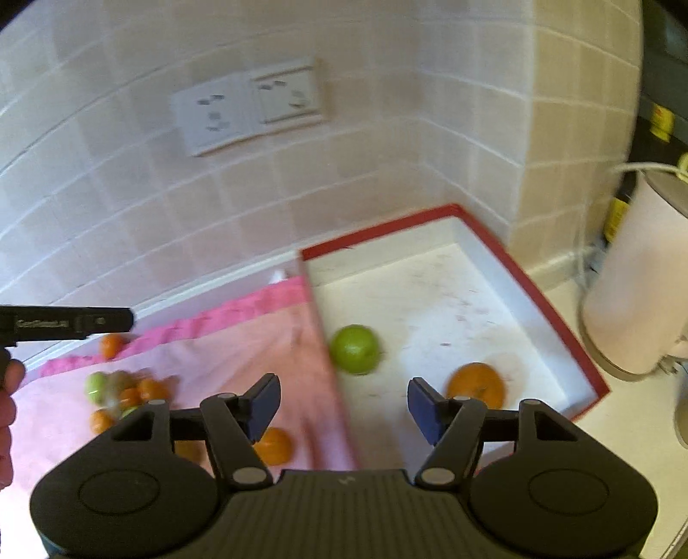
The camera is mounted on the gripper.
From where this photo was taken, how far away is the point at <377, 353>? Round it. Approx. 13 in
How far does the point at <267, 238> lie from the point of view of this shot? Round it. Approx. 18 in
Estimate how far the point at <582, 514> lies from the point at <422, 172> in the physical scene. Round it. Approx. 19 in
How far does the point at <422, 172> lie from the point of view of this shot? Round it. Approx. 18 in
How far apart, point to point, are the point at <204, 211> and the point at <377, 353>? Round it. Approx. 11 in
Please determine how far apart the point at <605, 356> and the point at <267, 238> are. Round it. Approx. 19 in
